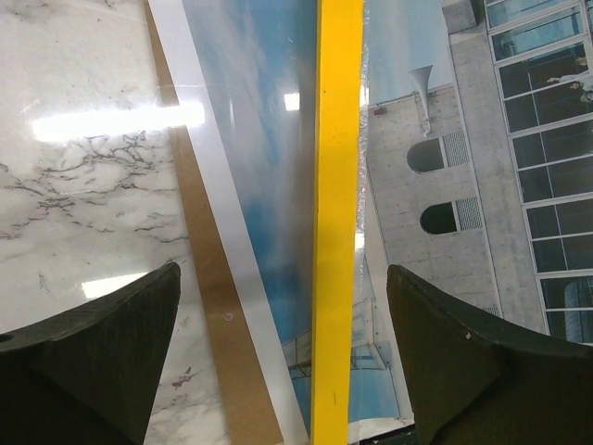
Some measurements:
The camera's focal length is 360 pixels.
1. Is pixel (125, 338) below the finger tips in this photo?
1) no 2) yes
2
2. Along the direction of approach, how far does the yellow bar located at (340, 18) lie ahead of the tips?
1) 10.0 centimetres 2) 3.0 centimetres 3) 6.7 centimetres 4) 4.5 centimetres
1
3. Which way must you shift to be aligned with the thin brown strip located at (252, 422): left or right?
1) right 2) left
2
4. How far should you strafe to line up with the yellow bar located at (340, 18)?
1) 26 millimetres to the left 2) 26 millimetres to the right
2
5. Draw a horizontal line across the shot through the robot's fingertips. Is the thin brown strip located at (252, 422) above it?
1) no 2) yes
1
